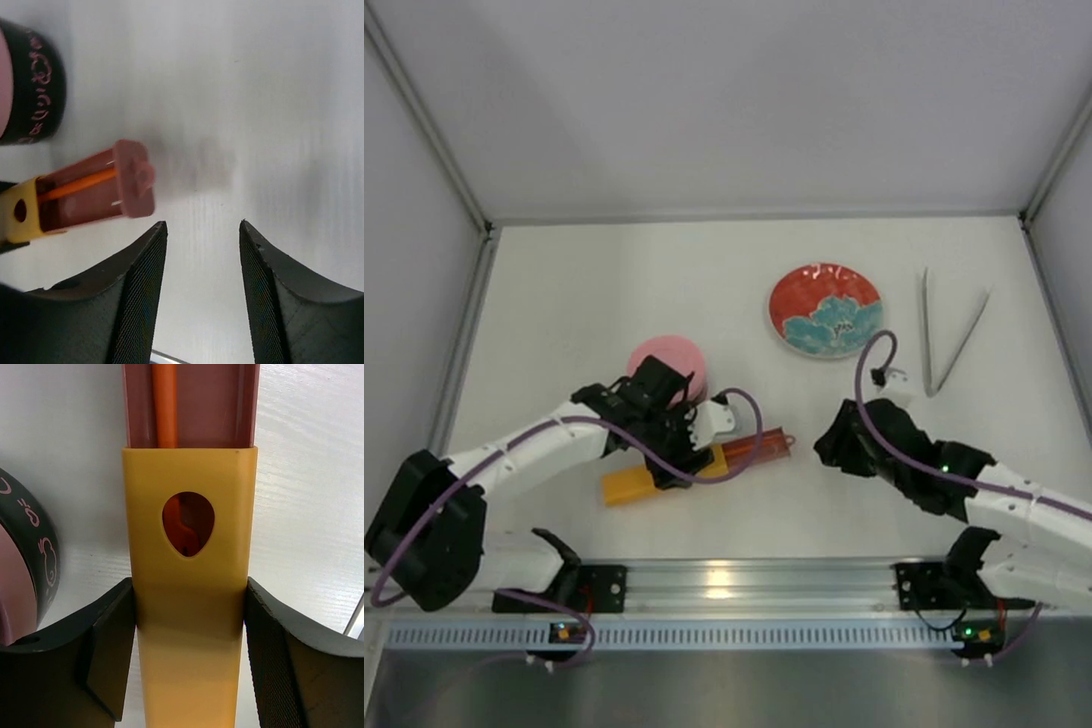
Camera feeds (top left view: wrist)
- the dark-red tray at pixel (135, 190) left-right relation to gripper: Left.
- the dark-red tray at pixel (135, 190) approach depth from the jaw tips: 4 centimetres.
